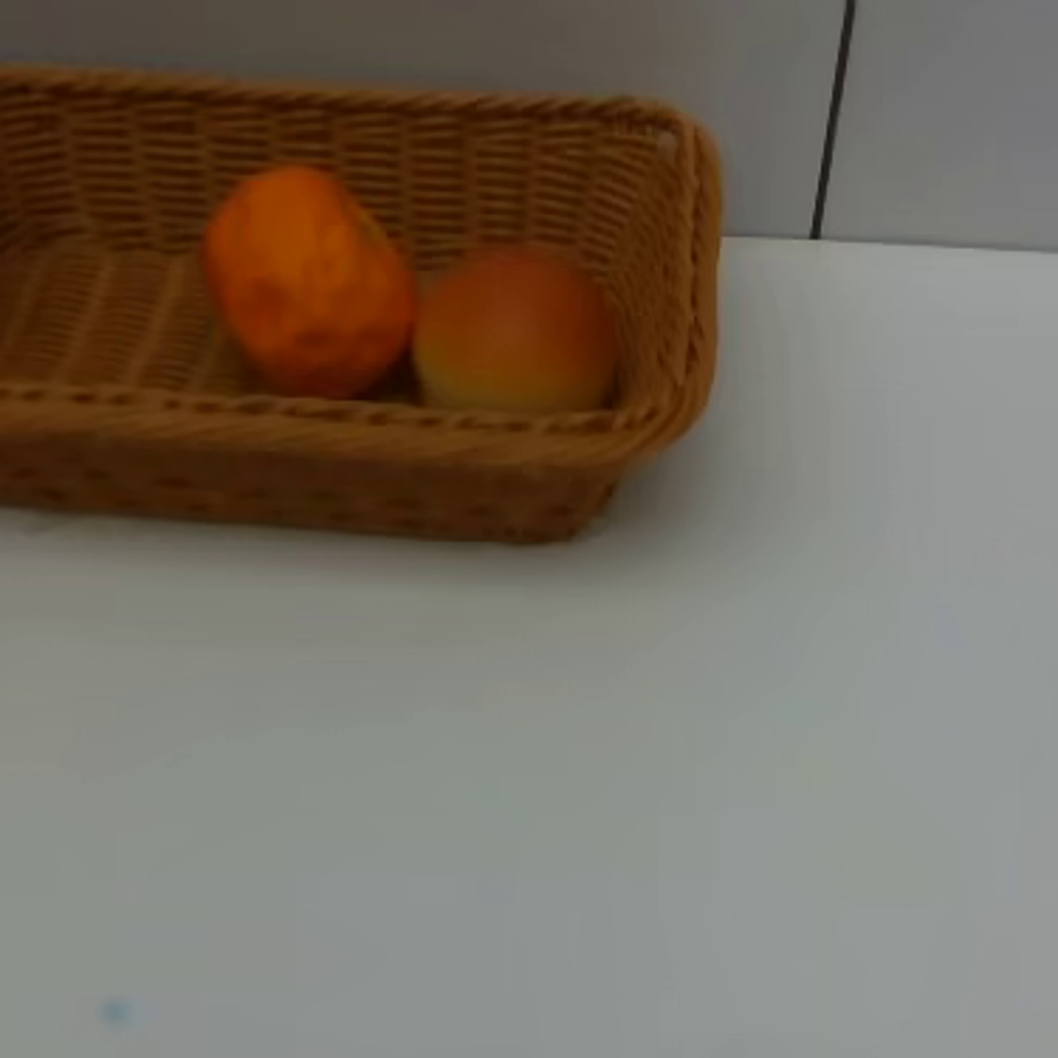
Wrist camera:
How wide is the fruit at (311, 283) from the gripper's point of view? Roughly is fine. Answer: approx. 7 cm
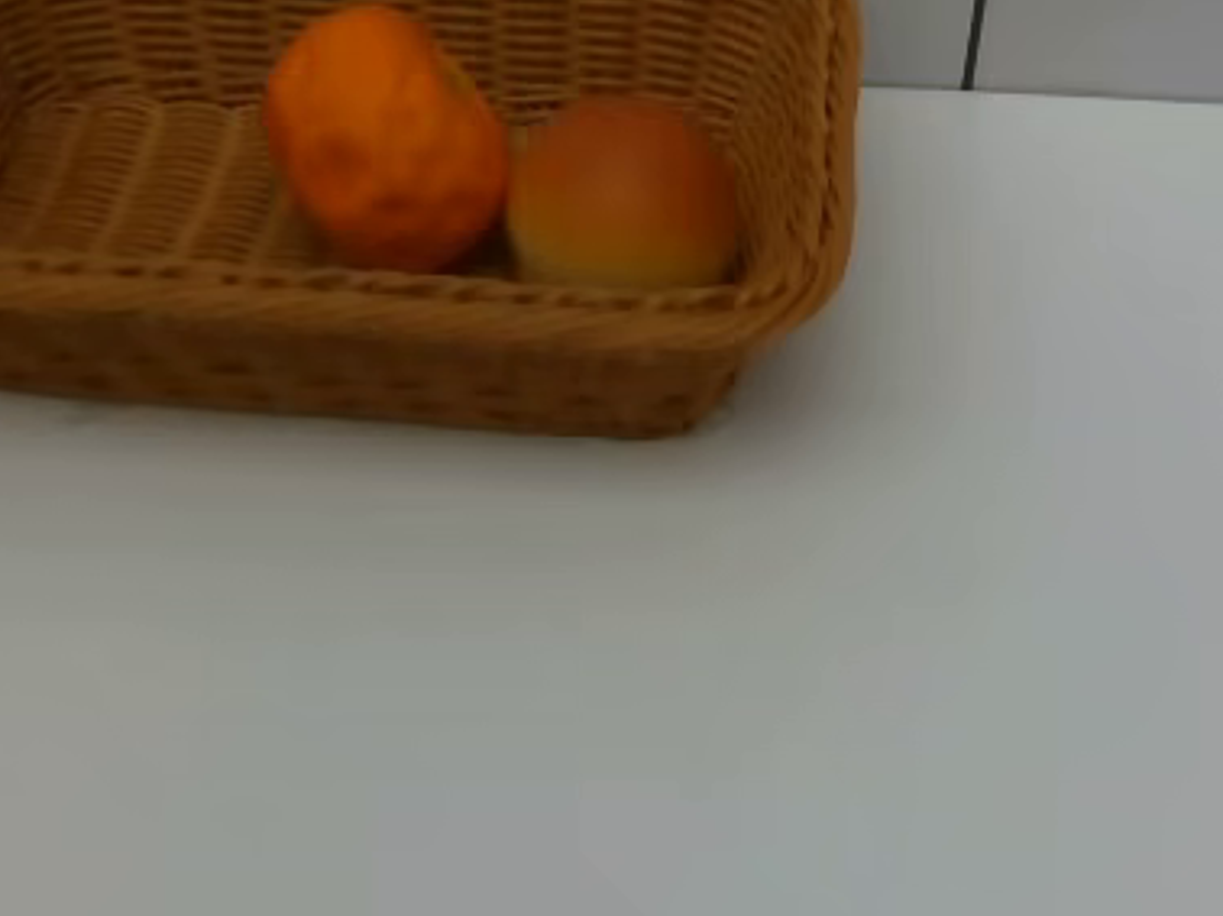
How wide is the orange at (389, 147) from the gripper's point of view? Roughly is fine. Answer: approx. 6 cm
